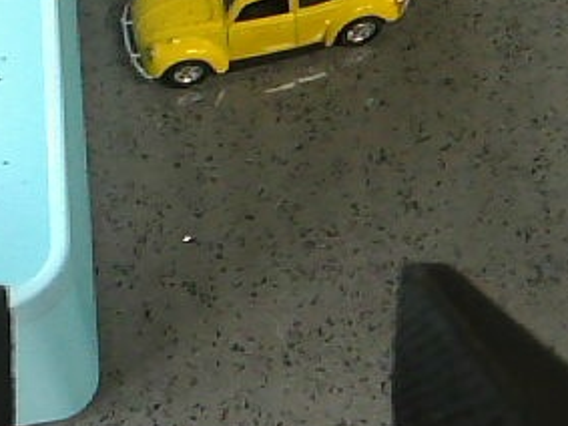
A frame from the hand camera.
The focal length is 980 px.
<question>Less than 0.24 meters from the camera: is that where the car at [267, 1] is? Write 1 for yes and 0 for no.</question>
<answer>0</answer>
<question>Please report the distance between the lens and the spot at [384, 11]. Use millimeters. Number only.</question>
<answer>375</answer>
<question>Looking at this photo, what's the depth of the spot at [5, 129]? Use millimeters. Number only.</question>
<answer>367</answer>
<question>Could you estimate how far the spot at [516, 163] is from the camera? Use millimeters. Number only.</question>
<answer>358</answer>
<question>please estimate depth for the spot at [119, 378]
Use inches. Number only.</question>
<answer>12.7</answer>
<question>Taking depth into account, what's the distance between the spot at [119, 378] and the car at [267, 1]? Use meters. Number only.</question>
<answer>0.142</answer>
